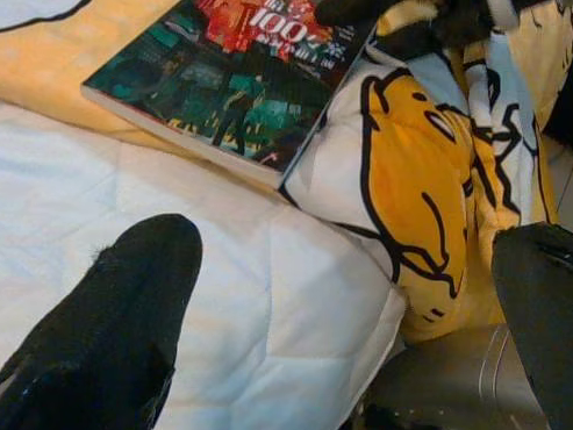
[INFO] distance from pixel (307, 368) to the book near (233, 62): 7.8 in
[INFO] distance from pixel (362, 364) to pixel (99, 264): 10.7 in
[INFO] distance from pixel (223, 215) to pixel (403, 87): 6.1 in
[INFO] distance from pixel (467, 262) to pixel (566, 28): 15.1 in
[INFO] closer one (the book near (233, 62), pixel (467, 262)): The book near (233, 62)
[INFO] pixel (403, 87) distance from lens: 12.9 in
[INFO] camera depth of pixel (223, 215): 11.3 in
